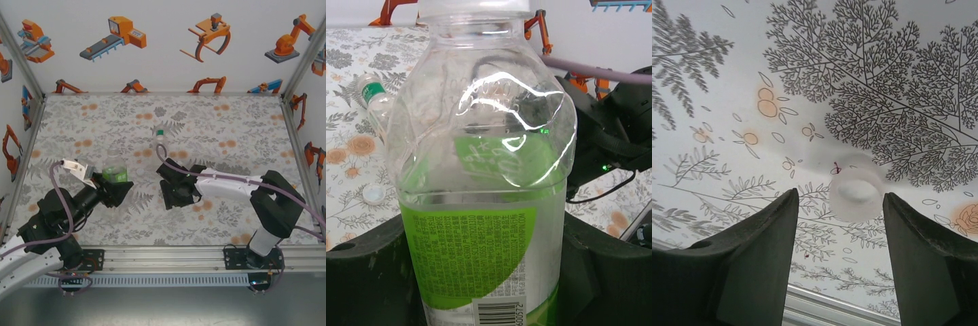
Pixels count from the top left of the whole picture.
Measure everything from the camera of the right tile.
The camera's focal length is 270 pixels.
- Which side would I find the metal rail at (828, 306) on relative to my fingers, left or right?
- left
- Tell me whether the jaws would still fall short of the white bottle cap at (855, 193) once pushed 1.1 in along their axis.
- nope
